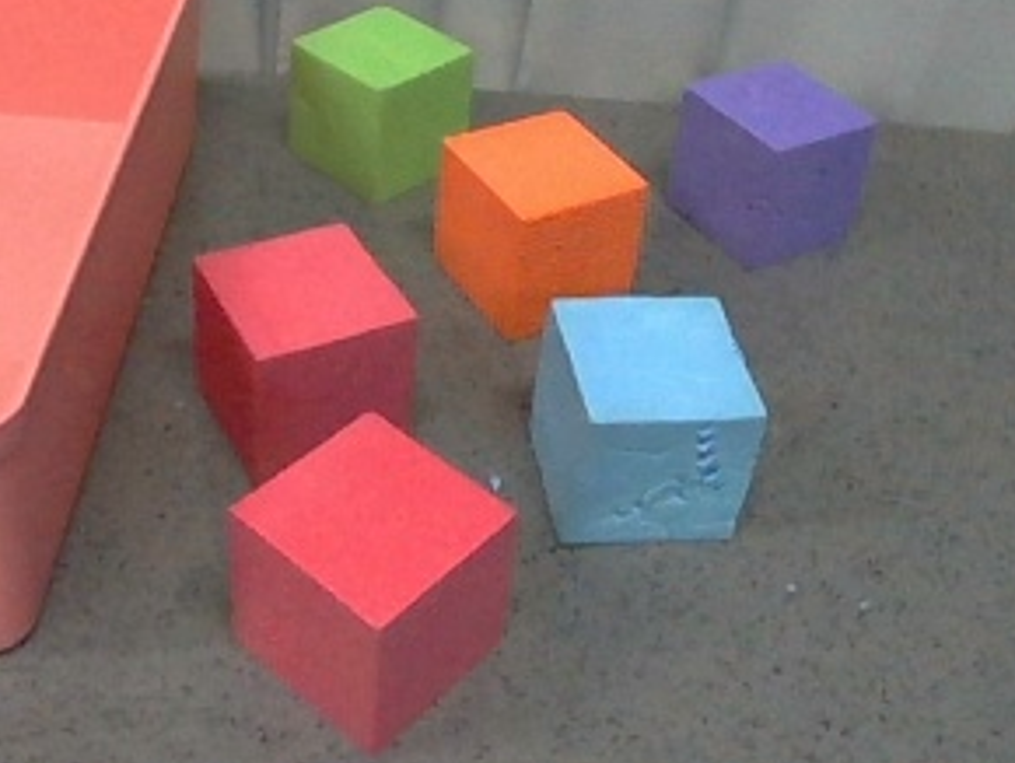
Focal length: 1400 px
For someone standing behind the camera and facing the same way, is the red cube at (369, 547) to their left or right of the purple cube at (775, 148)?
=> Left
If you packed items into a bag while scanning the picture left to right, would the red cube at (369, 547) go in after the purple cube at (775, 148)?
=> No
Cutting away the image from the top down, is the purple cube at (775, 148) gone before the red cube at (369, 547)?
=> Yes
